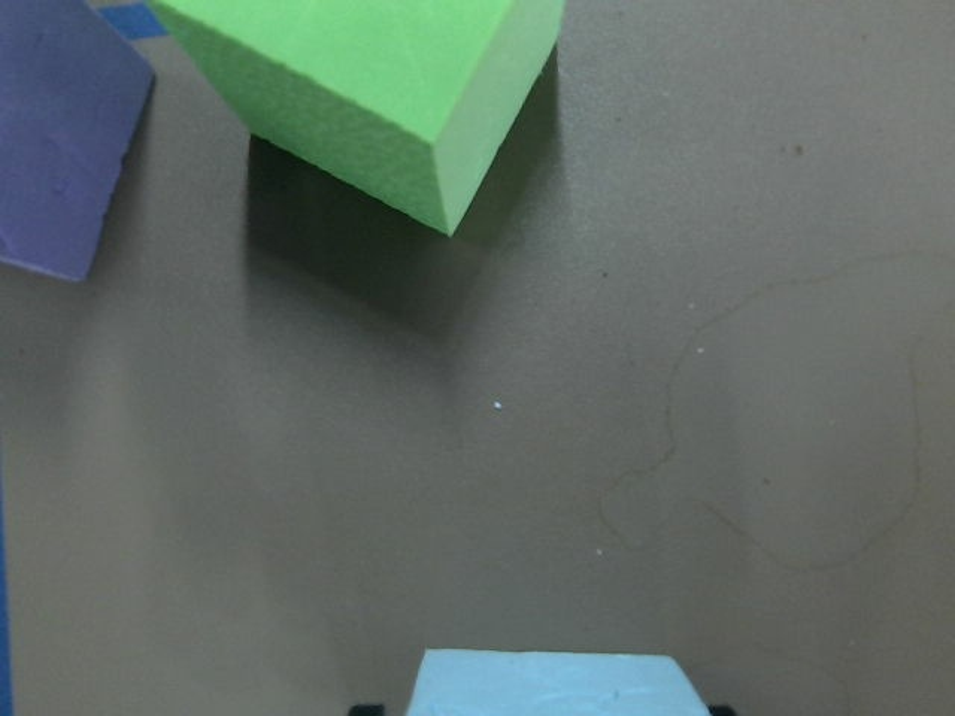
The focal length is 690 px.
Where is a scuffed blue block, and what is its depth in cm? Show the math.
Position in the image: (458, 682)
Edges: (417, 683), (690, 683)
Apparent size = 690 - 417 = 273 px
True size ~ 6.1 cm
Depth = focal length * true size / apparent size = 690 * 6.1 / 273 = 15.4 cm
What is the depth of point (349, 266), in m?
0.176
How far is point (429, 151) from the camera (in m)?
0.120
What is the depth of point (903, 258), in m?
0.172
